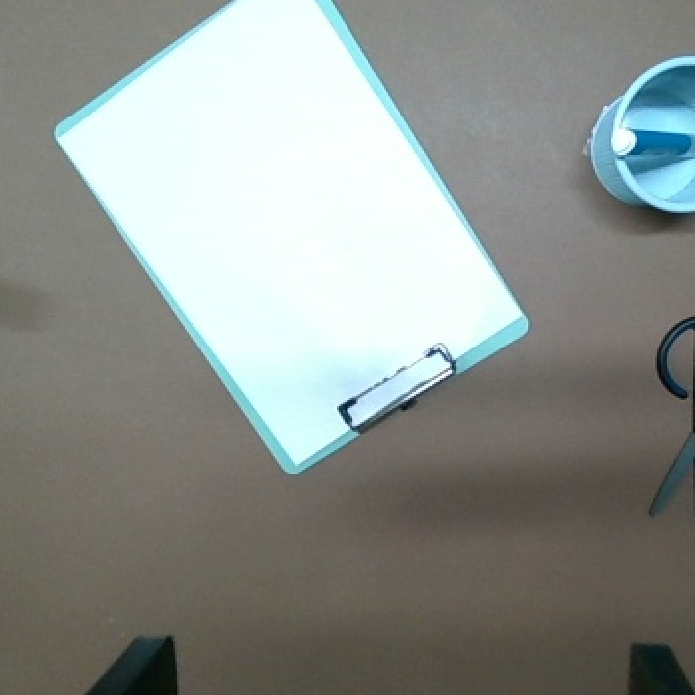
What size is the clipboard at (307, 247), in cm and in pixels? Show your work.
Real size: about 31.0 cm
Edges: (177, 42), (409, 407)
Size in the image = sqrt((409 - 177)^2 + (407 - 42)^2) = 432 px
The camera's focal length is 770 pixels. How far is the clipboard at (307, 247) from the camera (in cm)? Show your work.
Depth = focal length * real size / size in the image = 770 * 31.0 / 432 = 55.3 cm
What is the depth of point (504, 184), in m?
0.560
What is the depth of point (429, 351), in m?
0.580
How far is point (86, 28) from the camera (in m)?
0.546
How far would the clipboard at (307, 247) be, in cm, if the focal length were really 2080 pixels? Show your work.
Depth = focal length * real size / size in the image = 2080 * 31.0 / 432 = 149.3 cm
